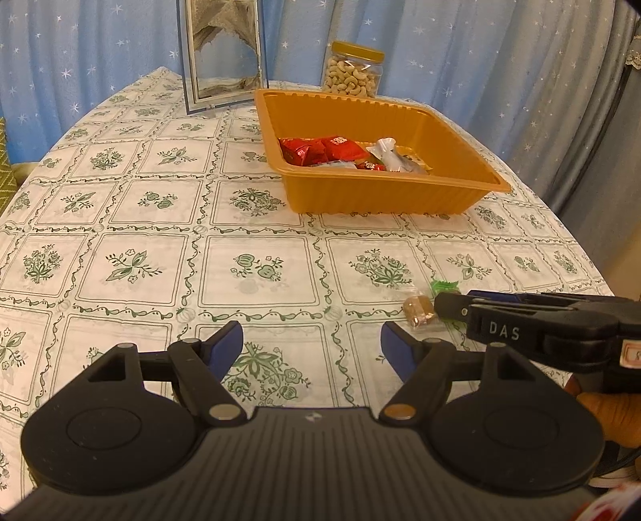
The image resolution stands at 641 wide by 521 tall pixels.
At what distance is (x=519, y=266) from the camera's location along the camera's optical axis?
0.284 meters

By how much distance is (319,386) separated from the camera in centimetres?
16.7

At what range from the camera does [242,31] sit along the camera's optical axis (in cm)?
39.4

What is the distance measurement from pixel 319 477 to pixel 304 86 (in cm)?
75.1

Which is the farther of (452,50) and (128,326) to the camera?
(452,50)

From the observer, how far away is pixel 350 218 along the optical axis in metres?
0.291

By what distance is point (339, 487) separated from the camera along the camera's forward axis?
39mm

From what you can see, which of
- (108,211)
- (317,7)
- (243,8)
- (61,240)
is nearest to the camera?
(61,240)

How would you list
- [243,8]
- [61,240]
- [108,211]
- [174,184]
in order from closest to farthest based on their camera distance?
[61,240] < [108,211] < [174,184] < [243,8]

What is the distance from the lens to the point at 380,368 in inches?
7.11

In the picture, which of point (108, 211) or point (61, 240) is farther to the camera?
point (108, 211)

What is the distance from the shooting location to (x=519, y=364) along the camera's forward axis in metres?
0.072

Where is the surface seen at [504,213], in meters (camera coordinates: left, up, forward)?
(-0.277, 0.058, 0.365)

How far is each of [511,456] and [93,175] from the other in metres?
0.403

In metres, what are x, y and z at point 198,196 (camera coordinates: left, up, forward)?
(0.113, 0.056, 0.276)

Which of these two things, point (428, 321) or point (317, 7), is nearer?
point (428, 321)

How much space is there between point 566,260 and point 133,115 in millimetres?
716

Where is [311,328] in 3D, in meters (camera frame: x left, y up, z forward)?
(0.001, -0.050, 0.195)

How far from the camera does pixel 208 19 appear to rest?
33.9 cm

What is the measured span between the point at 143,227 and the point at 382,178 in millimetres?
210

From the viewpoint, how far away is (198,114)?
412mm

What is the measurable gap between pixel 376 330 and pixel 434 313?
4.8cm

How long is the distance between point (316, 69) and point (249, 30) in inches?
11.73
